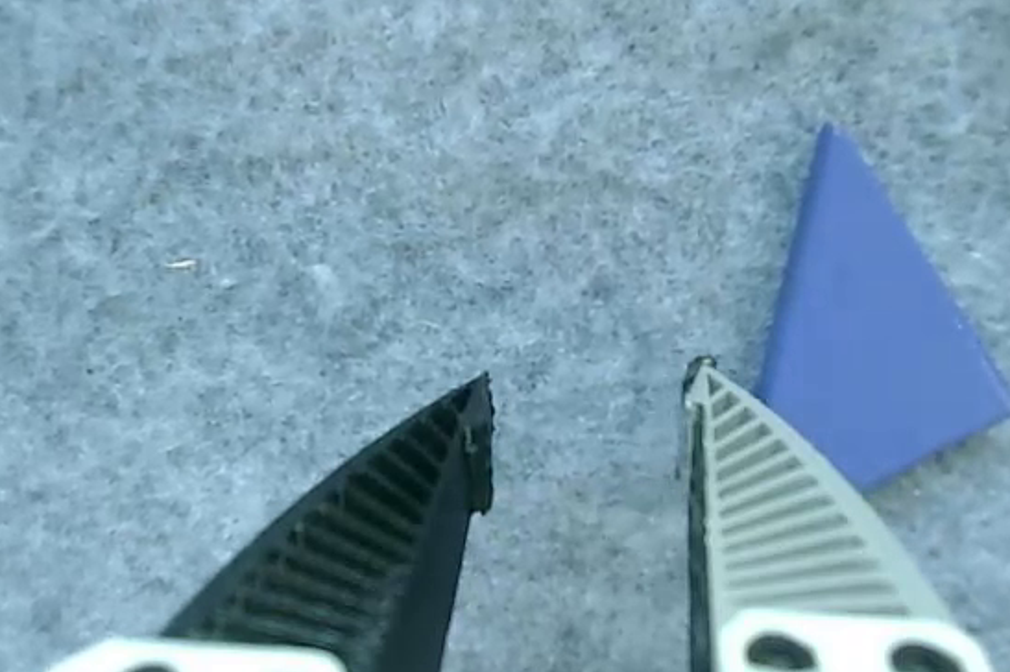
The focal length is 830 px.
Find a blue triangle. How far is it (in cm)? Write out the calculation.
Location: (879, 372)
Opposite edges: (763, 370), (929, 263)
Span in the image = √((929 − 763)² + (370 − 263)²) = 197 px
Real span ≈ 2.6 cm
Distance from the camera = focal length × real span / span in the image = 830 × 2.6 / 197 = 11.0 cm
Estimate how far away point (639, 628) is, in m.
0.140
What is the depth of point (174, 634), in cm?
7.7
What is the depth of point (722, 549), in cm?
9.0
